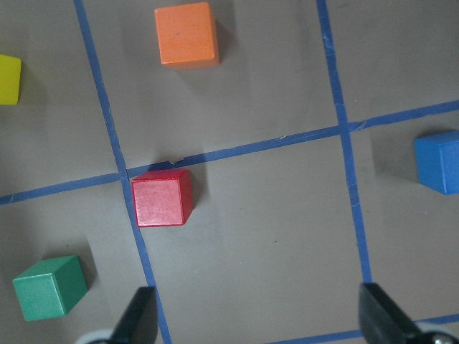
Seen from the wrist camera, the red block @ (163, 195) sits off the gripper axis vertically, at 0.7 inches up.
Measured left/right from the fingertips, the blue block @ (437, 150) sits 7.0 inches right.
The off-center distance of the red block @ (163, 195) from the gripper centerline is 3.1 inches left.
Measured along the approach axis, the fingertips are short of the green block @ (50, 287) by 7.0 inches.
